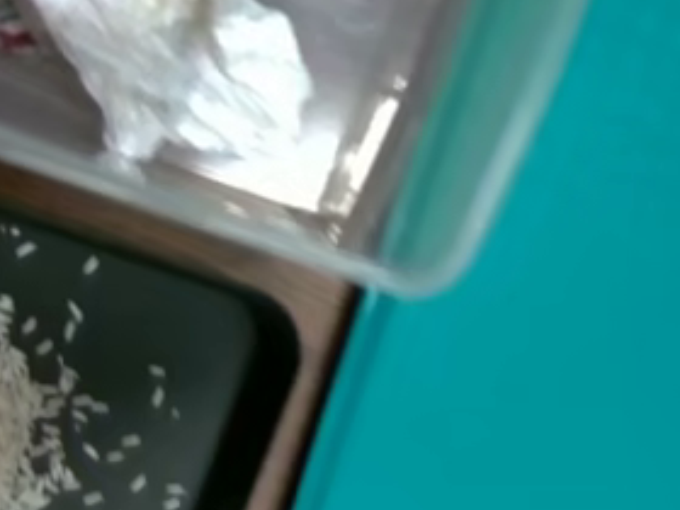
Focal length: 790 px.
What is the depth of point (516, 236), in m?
0.335
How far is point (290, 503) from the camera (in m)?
0.325
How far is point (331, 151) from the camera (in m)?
0.299
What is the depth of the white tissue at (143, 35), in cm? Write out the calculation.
Physical span ≈ 6.7 cm
Endpoints: (54, 41), (289, 26)
Span in pixels = √((289 − 54)² + (41 − 26)²) = 235 px
Depth = focal length × physical span / span in pixels = 790 × 6.7 / 235 = 22.5 cm
